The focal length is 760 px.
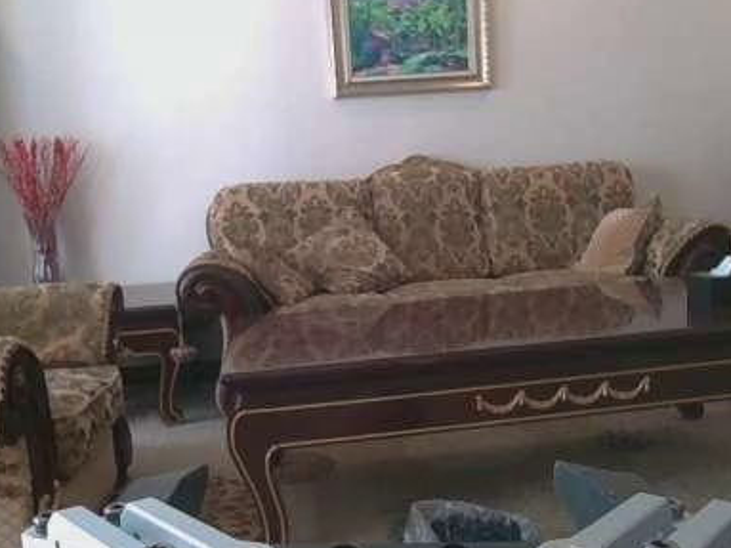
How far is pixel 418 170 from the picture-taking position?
145.30 inches

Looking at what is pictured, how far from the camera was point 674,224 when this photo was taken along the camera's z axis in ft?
10.434

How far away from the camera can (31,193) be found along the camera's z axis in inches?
137.17

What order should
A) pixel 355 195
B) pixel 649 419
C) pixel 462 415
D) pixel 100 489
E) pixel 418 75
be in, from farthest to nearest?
pixel 418 75
pixel 355 195
pixel 649 419
pixel 100 489
pixel 462 415

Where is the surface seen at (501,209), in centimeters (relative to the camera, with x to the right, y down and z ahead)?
(64.8, -30.7, 365.7)

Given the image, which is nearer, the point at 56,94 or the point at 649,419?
the point at 649,419

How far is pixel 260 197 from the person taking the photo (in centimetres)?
352.7

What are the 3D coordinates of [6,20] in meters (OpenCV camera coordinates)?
(-1.709, -1.207, 3.576)

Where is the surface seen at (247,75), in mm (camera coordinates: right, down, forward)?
(-585, -975, 3746)

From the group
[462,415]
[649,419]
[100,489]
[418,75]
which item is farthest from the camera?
[418,75]

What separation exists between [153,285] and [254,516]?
1.720 metres

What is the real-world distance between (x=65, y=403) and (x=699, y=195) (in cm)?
347.2

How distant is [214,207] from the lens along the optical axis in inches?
138.74

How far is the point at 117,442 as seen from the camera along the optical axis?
7.784ft

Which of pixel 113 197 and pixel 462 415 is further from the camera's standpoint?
pixel 113 197

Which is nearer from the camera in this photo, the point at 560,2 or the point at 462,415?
the point at 462,415

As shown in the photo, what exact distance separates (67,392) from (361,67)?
2430 mm

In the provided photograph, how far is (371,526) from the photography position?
80.63 inches

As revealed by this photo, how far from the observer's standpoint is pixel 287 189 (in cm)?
355.0

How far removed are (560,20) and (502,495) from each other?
2669mm

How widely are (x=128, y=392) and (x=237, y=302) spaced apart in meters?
1.031

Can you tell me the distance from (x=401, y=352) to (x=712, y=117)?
299.4 centimetres

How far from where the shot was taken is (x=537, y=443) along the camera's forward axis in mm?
2595
